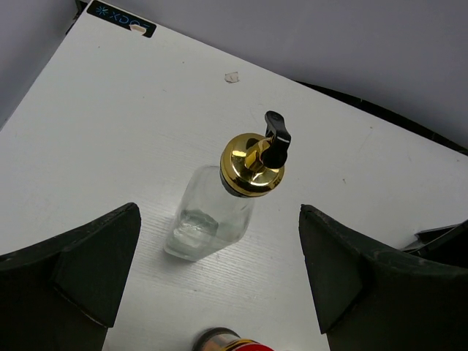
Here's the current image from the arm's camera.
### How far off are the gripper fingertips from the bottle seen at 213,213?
The bottle seen at 213,213 sits 58 millimetres from the gripper's fingertips.

